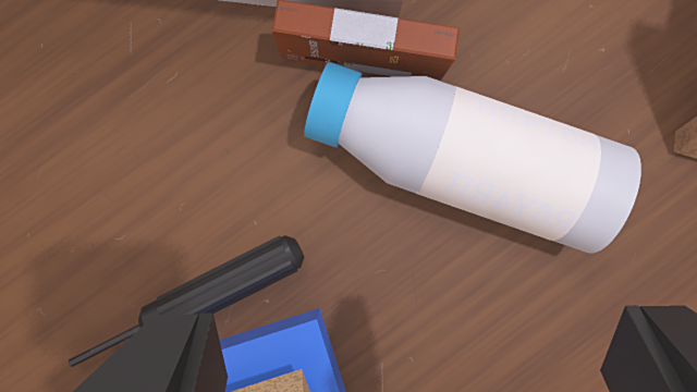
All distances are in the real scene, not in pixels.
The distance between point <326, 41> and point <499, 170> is 3.1 in.
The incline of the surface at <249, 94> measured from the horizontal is 0 degrees.
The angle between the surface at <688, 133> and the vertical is 0 degrees.
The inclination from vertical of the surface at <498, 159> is 81 degrees.
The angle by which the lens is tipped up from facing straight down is 3 degrees.
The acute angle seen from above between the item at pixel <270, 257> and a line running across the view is 27 degrees.
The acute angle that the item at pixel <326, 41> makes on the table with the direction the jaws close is 10 degrees.
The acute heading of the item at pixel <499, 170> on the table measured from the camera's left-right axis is 19 degrees.
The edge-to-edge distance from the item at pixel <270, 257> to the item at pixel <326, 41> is 2.9 in.
